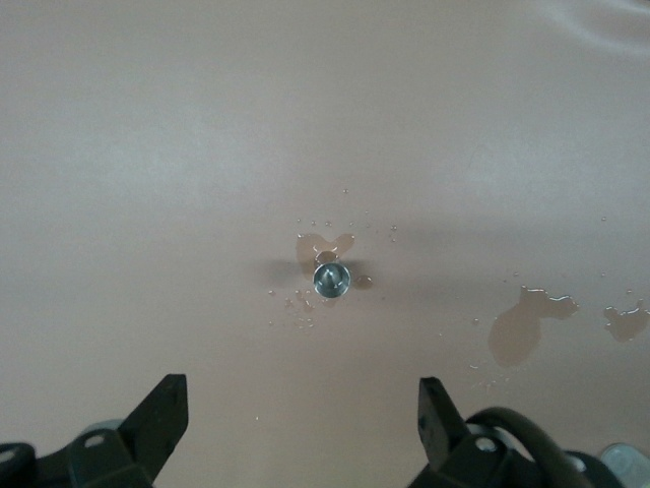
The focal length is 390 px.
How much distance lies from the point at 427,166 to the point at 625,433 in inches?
23.30

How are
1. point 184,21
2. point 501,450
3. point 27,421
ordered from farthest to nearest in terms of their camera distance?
1. point 27,421
2. point 184,21
3. point 501,450

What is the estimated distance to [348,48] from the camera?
0.577m

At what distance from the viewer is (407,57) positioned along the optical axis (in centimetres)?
58.2

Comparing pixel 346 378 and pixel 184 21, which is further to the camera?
pixel 346 378

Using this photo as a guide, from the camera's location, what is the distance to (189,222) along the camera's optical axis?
60.3cm

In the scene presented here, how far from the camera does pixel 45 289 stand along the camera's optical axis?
608mm

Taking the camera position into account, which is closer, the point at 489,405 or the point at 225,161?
the point at 225,161

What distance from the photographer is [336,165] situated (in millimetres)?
601

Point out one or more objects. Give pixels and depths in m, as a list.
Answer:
- metal cup (331, 281): 0.520 m

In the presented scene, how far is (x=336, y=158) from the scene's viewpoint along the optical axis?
0.599 metres

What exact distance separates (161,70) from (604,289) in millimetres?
780

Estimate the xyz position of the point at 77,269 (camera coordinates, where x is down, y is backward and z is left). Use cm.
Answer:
(3.3, -60.6, 38.9)

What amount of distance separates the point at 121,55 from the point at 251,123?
0.208m

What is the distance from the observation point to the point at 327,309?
633mm

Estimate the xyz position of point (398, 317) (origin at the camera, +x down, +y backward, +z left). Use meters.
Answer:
(0.113, -0.640, -0.115)

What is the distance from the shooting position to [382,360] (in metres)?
0.649

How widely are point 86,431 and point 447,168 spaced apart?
723 millimetres
